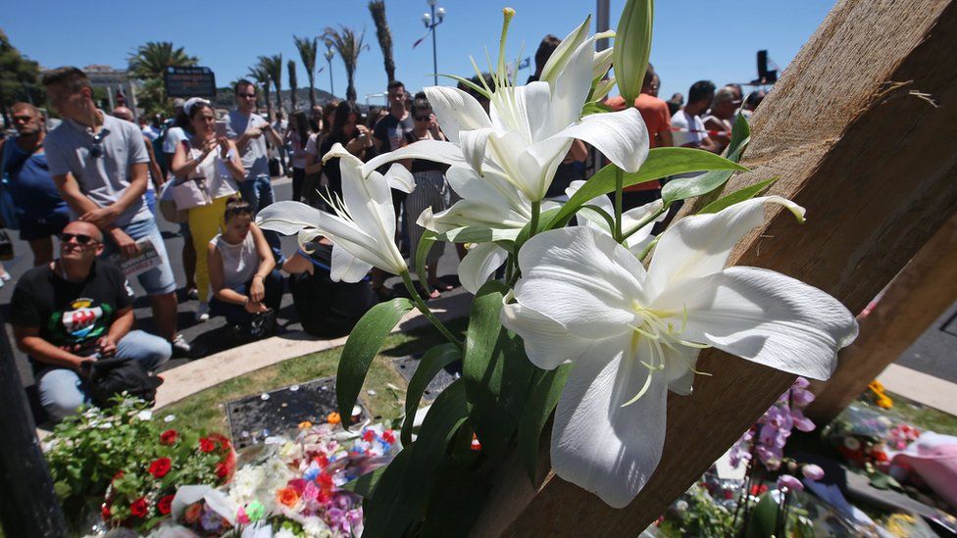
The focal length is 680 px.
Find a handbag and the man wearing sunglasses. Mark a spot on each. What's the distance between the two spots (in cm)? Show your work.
Handbag: at (121, 380), depth ≈ 309.2 cm
Man wearing sunglasses: at (110, 186), depth ≈ 374.6 cm
Difference across the image ≈ 104.0 cm
Depth difference = 374.6 − 309.2 = 65.4 cm
Straight-line distance = √(difference across the image² + depth difference²) = √(104.0² + 65.4²) = 122.9 cm
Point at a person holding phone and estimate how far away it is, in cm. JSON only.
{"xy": [213, 179], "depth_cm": 463.5}
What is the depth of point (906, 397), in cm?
321.5
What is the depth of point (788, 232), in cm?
89.6
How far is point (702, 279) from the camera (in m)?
0.847
